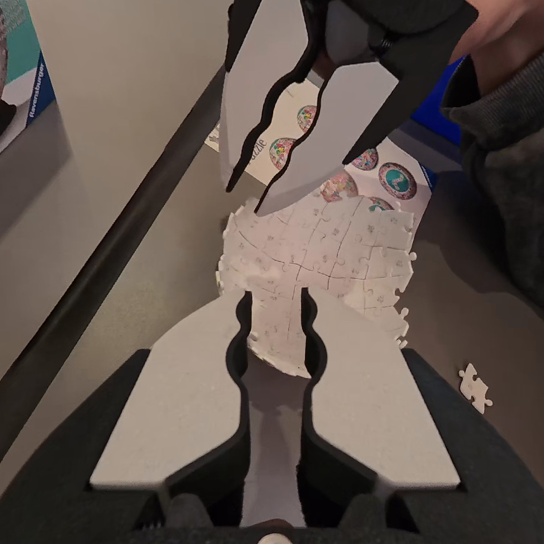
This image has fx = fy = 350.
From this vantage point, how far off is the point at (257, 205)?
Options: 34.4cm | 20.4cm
20.4cm
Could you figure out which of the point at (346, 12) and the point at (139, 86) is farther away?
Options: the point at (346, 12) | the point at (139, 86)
the point at (139, 86)
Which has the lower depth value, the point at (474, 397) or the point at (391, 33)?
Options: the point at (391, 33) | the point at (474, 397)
the point at (391, 33)
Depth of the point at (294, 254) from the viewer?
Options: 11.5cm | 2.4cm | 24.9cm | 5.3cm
24.9cm
